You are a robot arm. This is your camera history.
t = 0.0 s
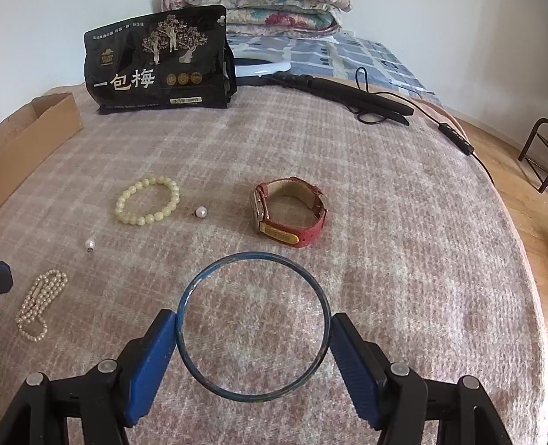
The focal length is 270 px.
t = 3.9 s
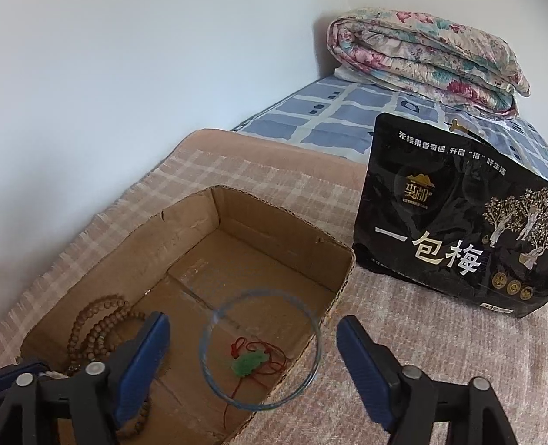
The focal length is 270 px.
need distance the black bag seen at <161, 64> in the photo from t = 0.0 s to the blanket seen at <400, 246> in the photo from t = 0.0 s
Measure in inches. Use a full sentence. distance from the black bag seen at <161, 64> in the photo from t = 0.0 s to the blanket seen at <400, 246> in the photo from t = 0.0 s is roughly 14.4 inches
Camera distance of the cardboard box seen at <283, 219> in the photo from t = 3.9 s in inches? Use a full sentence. The cardboard box seen at <283, 219> in the photo from t = 3.9 s lies at roughly 9.1 inches from the camera.
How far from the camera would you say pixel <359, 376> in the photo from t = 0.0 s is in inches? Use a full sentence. Pixel <359, 376> in the photo from t = 0.0 s has a depth from the camera of 3.0 inches.
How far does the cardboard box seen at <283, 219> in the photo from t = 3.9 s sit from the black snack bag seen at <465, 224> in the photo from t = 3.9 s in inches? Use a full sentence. A string stretched from the black snack bag seen at <465, 224> in the photo from t = 3.9 s to the cardboard box seen at <283, 219> in the photo from t = 3.9 s would measure 6.4 inches.
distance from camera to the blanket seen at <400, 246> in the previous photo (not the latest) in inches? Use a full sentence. By my estimate, the blanket seen at <400, 246> in the previous photo (not the latest) is 7.7 inches from the camera.
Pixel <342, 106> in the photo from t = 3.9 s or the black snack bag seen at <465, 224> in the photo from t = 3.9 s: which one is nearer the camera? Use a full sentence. Weighing pixel <342, 106> in the photo from t = 3.9 s against the black snack bag seen at <465, 224> in the photo from t = 3.9 s for camera distance, the nearer is the black snack bag seen at <465, 224> in the photo from t = 3.9 s.
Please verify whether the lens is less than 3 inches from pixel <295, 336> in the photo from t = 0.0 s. nope
